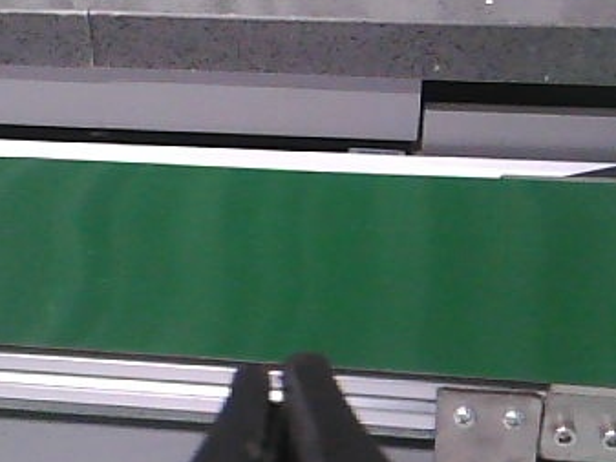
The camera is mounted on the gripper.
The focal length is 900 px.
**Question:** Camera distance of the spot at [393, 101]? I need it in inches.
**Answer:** 24 in

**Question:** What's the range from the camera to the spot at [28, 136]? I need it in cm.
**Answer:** 65 cm

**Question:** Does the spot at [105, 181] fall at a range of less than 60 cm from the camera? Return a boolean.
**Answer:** True

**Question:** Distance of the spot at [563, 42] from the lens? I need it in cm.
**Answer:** 56 cm

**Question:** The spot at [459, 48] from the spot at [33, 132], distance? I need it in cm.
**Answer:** 31 cm

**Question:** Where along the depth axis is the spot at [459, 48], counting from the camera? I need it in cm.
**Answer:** 57 cm

